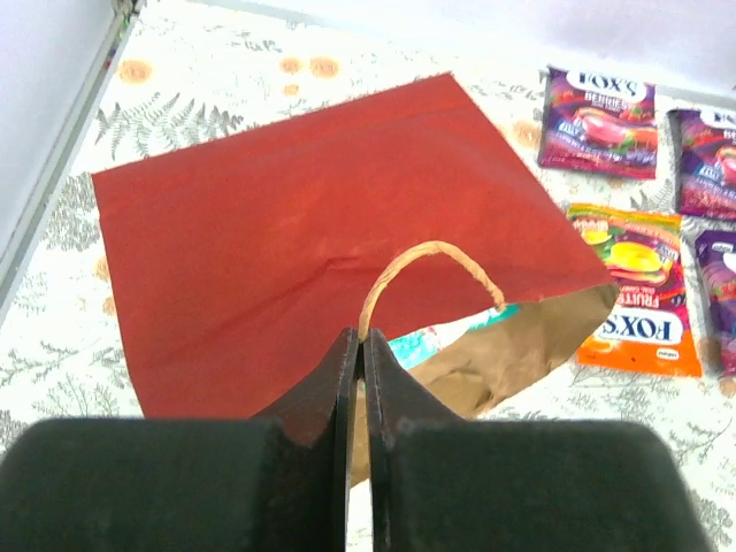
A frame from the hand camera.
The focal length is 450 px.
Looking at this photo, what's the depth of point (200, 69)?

51.3 cm

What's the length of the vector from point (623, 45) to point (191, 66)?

54.3 cm

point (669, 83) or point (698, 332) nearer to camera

point (698, 332)

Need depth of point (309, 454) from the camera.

4.5 cm

